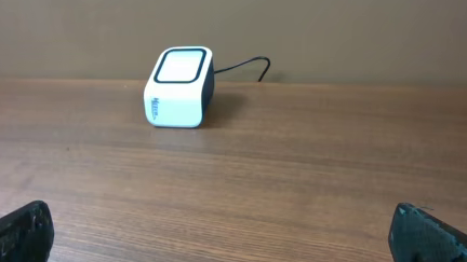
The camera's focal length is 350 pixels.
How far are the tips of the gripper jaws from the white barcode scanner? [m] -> Roughly 0.421 m.
